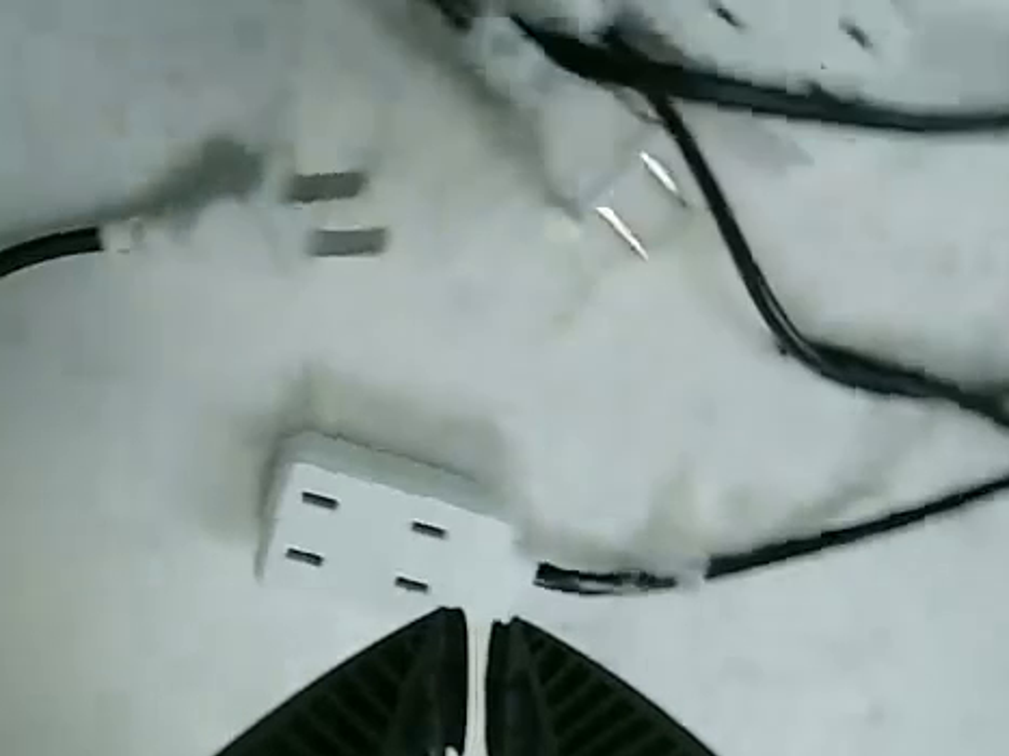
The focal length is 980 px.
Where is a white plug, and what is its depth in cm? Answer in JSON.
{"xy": [368, 523], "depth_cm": 20.5}
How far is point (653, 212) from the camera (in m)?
0.20
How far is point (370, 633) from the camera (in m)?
0.22
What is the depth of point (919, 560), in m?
0.23
